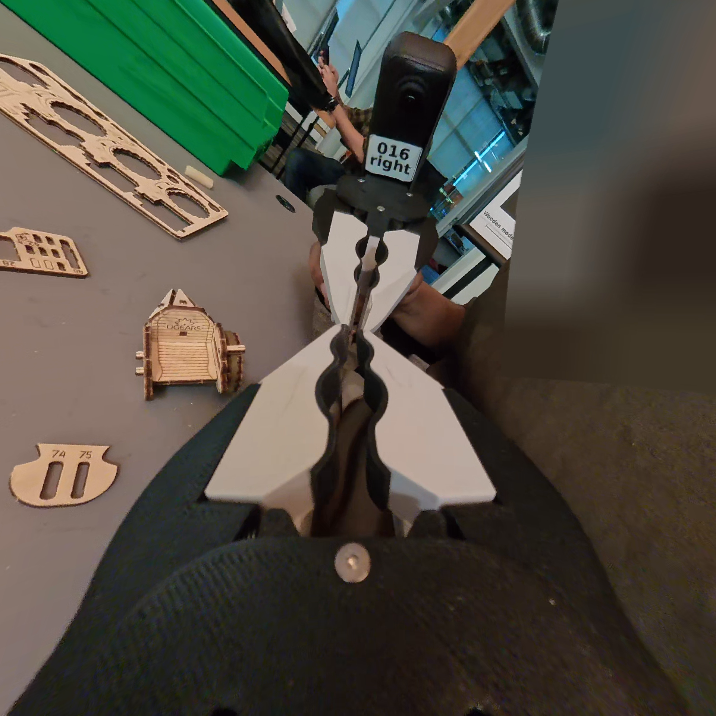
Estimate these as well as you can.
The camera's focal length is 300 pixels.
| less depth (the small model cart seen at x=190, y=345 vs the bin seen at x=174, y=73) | small model cart |
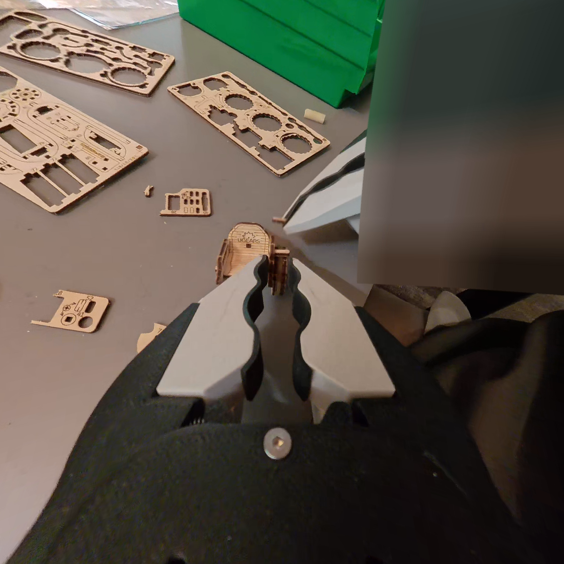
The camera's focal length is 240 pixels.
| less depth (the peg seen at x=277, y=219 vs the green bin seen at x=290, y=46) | peg |
